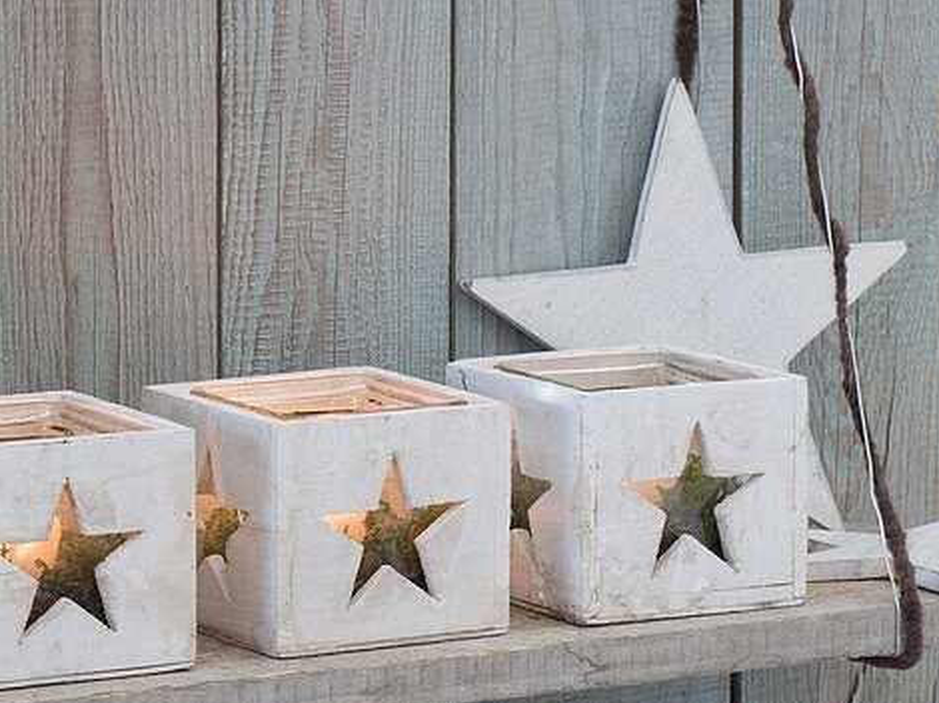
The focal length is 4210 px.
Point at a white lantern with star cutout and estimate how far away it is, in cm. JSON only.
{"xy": [344, 510], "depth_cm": 173.3}
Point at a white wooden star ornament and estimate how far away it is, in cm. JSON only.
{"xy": [694, 278], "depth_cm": 192.5}
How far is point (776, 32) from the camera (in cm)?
195.0
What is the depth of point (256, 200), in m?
1.84
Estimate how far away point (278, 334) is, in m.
1.86
